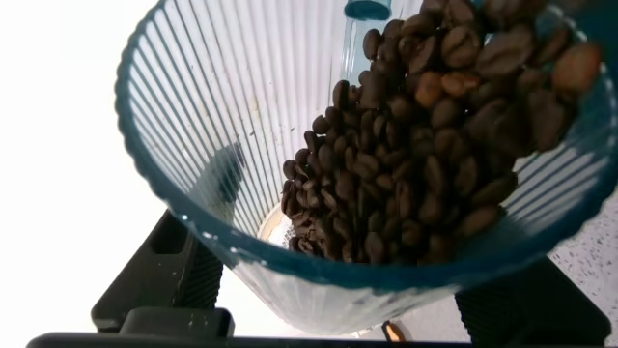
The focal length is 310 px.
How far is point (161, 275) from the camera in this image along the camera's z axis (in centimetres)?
7.4

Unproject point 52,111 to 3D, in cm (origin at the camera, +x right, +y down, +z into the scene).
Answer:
(-30.9, -7.5, 38.1)

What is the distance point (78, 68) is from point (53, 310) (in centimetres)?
38.9

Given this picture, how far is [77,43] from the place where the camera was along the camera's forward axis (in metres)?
0.358

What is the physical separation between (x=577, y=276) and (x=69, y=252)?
60.6 cm

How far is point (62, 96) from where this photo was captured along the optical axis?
376 millimetres

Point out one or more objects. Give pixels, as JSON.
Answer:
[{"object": "tilted cup", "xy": [328, 184]}]

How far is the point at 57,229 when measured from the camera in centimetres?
44.9

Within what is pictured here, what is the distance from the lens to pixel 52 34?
0.348 metres

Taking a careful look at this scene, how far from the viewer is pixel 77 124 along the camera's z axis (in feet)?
1.297

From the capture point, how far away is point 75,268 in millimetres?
483

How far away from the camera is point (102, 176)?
0.437 m

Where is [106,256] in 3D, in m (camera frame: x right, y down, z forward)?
(-0.311, 0.133, 0.490)
